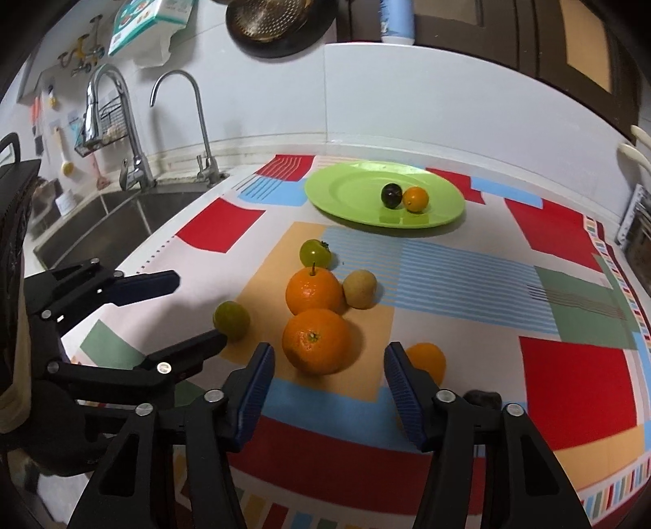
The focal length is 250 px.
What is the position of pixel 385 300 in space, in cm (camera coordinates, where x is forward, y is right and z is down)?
(19.6, 4.4, 1.6)

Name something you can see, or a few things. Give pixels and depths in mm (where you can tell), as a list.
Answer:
- brown fruit (360, 289): 177 mm
- patchwork mat (570, 386)
- green plate (346, 191): 335 mm
- green fruit (314, 252): 208 mm
- steel sink (101, 232)
- large orange (316, 341): 134 mm

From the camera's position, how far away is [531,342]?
0.153 meters

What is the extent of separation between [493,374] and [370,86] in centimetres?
44.4

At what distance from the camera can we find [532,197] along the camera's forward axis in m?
0.330

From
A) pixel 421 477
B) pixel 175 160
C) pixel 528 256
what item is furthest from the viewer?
pixel 175 160

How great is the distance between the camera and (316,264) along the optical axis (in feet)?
0.692

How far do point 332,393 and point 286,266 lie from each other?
126mm

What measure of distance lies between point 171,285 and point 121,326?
0.324 feet

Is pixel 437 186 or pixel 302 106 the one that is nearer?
pixel 437 186

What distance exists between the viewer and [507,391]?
0.129 meters

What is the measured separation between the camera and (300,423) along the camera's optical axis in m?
0.128

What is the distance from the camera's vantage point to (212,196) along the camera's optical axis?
1.218 feet

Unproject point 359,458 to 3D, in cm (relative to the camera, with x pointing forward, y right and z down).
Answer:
(11.1, 1.6, 9.8)

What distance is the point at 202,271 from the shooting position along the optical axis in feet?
0.749

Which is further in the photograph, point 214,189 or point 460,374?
point 214,189

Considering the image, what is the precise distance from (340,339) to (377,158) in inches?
14.96

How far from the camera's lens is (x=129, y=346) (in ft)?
0.529
